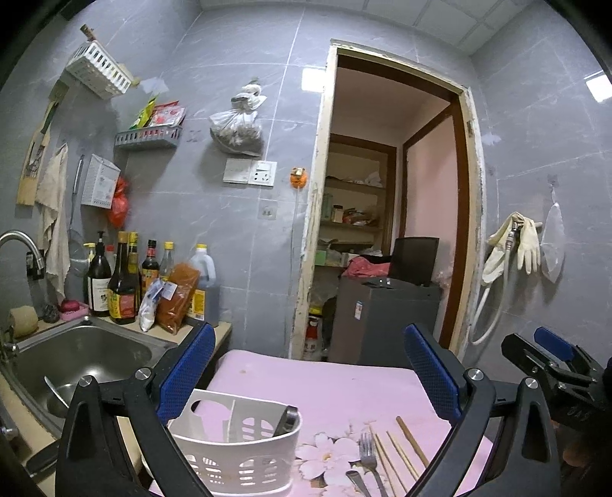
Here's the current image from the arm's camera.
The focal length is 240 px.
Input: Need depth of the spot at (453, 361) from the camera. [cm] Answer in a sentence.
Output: I'd estimate 7.2 cm.
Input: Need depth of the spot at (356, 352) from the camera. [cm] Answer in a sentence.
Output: I'd estimate 118.9 cm.
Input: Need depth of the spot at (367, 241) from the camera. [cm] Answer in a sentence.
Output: I'd estimate 210.3 cm.
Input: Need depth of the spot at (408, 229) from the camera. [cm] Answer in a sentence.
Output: I'd estimate 178.3 cm.
